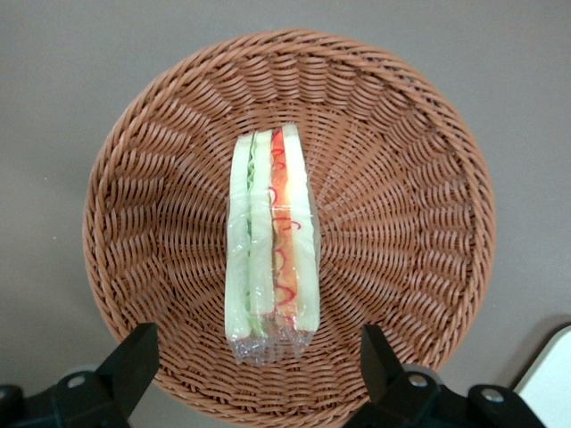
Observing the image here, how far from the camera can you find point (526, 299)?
12.54 inches

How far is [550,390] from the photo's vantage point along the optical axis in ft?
1.092

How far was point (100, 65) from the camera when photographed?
0.893 feet

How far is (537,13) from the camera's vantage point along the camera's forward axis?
27.6cm

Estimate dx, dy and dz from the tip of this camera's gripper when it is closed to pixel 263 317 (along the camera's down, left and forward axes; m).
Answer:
(-0.002, 0.000, 0.012)

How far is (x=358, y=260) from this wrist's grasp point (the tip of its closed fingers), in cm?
14.3

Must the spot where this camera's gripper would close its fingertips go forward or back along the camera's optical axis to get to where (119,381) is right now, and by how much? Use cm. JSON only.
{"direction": "back", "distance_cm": 4.8}

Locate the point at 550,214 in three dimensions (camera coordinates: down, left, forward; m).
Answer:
(-0.004, -0.234, 0.305)

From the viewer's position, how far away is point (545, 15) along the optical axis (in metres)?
0.277

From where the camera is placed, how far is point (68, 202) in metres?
0.290

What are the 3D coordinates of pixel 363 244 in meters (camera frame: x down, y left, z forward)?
(0.021, -0.062, 0.285)

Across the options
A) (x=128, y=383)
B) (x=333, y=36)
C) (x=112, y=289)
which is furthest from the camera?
(x=112, y=289)

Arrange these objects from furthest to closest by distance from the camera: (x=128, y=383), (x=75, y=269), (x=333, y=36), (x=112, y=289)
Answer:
(x=75, y=269), (x=112, y=289), (x=333, y=36), (x=128, y=383)

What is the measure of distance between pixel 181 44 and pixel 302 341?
24.0 centimetres

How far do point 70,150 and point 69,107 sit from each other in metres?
0.034

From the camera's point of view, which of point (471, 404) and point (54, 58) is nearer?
point (471, 404)

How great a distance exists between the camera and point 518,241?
0.309 metres

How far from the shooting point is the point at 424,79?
0.226 metres

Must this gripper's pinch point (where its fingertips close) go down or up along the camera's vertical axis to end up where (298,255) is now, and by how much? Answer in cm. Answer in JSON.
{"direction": "up", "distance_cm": 3.2}

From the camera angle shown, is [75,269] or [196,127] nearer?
[196,127]

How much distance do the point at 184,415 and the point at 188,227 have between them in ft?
0.609

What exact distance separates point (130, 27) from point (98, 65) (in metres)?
0.039

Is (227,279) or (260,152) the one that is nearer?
(227,279)

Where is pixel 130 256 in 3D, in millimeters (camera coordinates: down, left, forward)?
(29, 122, 267)

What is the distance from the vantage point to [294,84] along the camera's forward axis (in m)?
0.254

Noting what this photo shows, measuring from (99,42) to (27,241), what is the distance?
0.176m

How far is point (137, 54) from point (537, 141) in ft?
1.111
